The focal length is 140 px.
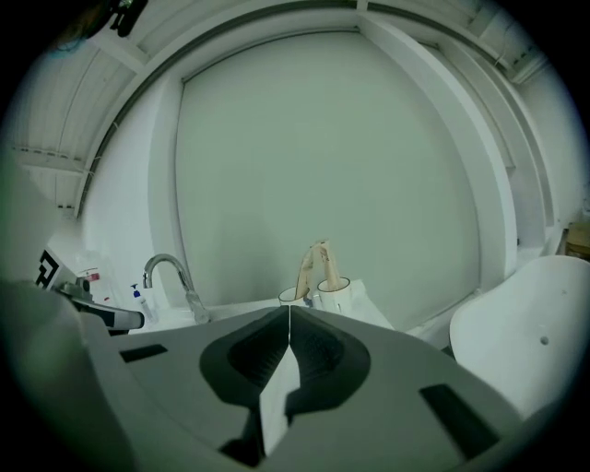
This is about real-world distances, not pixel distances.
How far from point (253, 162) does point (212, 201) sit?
0.826 ft

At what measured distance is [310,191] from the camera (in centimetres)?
50.8

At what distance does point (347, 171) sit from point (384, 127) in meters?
0.301

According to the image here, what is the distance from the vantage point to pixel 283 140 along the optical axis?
1.685 feet

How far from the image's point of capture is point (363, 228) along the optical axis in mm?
486

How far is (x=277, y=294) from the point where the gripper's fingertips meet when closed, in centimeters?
46.8

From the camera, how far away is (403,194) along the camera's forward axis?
458 millimetres

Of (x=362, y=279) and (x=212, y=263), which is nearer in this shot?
(x=362, y=279)

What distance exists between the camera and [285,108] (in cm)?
50.7

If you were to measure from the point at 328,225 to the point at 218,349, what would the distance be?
1.613 ft

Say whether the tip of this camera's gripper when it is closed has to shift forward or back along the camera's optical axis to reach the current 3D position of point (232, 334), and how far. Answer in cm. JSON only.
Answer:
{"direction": "back", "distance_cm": 4.2}

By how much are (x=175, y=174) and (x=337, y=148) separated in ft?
2.760

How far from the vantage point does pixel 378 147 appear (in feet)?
1.521

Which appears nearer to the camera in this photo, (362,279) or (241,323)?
(241,323)

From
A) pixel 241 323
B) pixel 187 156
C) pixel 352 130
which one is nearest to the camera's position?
pixel 241 323

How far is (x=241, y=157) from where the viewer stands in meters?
0.540

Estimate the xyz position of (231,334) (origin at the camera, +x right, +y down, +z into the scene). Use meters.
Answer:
(-0.034, 0.054, 0.064)

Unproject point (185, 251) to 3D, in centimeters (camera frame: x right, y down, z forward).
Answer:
(-54.3, 7.2, 59.4)

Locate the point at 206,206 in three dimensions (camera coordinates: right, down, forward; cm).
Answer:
(-39.8, -14.1, 56.9)

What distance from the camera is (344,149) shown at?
0.484 m

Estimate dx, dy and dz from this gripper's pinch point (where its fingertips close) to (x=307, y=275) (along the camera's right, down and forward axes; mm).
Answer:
(38, 36, 210)

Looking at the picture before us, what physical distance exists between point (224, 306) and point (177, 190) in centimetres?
64.6

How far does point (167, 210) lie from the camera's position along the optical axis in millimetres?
550

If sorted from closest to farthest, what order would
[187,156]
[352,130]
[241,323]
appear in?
[241,323] < [352,130] < [187,156]

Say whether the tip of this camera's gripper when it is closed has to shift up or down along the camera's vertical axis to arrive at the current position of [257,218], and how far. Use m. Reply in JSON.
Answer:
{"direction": "up", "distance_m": 0.124}

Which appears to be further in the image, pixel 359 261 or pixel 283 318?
pixel 359 261

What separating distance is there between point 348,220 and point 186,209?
2.439 feet
